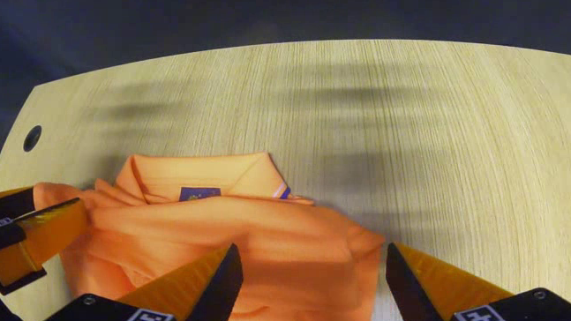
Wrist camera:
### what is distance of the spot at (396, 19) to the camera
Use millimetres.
Estimated at 258 millimetres.

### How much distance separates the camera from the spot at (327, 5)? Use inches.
Looks like 9.9 inches.

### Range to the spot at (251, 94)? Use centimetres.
Roughly 29.5 centimetres.

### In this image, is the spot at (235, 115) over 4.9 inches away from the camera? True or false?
true

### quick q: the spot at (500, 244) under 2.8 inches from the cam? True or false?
false

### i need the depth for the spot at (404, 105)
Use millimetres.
The camera is 255 millimetres from the spot at (404, 105).

